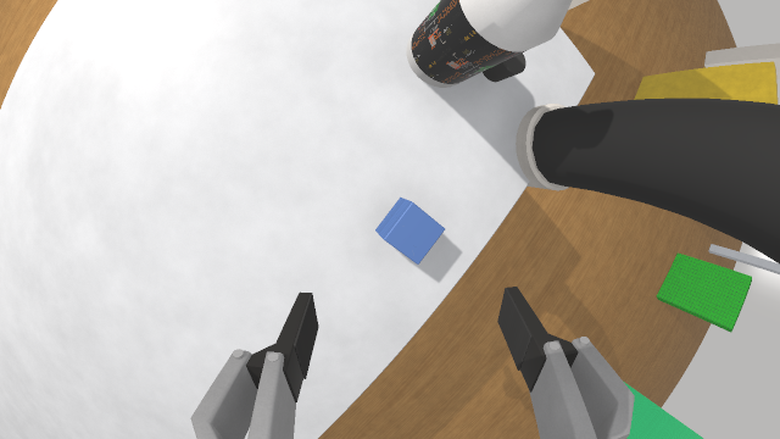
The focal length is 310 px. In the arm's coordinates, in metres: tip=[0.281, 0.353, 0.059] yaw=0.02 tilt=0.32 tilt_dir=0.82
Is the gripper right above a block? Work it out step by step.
Block: at (410, 229)
Going straight down, the gripper lands at: (368, 247)
Offset right in the image ≈ 0.026 m
Offset up in the image ≈ 0.022 m
Image right, in the arm's axes = (cos(yaw), sin(yaw)) = (cos(0.02), sin(0.02)) = (1.000, 0.020)
Image up, in the arm's axes = (-sin(yaw), cos(yaw)) = (-0.020, 1.000)
Move = offset right * image right + offset up * image up = 0.026 * (1.000, 0.020) + 0.022 * (-0.020, 1.000) = (0.026, 0.023) m
New position = tip + move = (0.281, 0.353) + (0.026, 0.023) = (0.307, 0.376) m
Distance to move = sqrt(0.026^2 + 0.023^2) = 0.035 m
Lined up (within 0.02 m)? 0.035 >= 0.02, so no
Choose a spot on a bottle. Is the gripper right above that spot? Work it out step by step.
Bottle: at (479, 35)
Going straight down, the gripper lands at: (368, 247)
Offset right in the image ≈ 0.048 m
Offset up in the image ≈ 0.148 m
Image right, in the arm's axes = (cos(yaw), sin(yaw)) = (cos(0.02), sin(0.02)) = (1.000, 0.020)
Image up, in the arm's axes = (-sin(yaw), cos(yaw)) = (-0.020, 1.000)
Move = offset right * image right + offset up * image up = 0.048 * (1.000, 0.020) + 0.148 * (-0.020, 1.000) = (0.045, 0.149) m
New position = tip + move = (0.281, 0.353) + (0.045, 0.149) = (0.326, 0.502) m
Distance to move = sqrt(0.045^2 + 0.149^2) = 0.156 m
Lined up (within 0.02 m)? 0.156 >= 0.02, so no
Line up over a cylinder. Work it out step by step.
Cylinder: at (506, 68)
Going straight down, the gripper lands at: (368, 247)
Offset right in the image ≈ 0.114 m
Offset up in the image ≈ 0.156 m
Image right, in the arm's axes = (cos(yaw), sin(yaw)) = (cos(0.02), sin(0.02)) = (1.000, 0.020)
Image up, in the arm's axes = (-sin(yaw), cos(yaw)) = (-0.020, 1.000)
Move = offset right * image right + offset up * image up = 0.114 * (1.000, 0.020) + 0.156 * (-0.020, 1.000) = (0.111, 0.158) m
New position = tip + move = (0.281, 0.353) + (0.111, 0.158) = (0.392, 0.511) m
Distance to move = sqrt(0.111^2 + 0.158^2) = 0.193 m
Lined up before the move (within 0.02 m)? 0.193 >= 0.02, so no
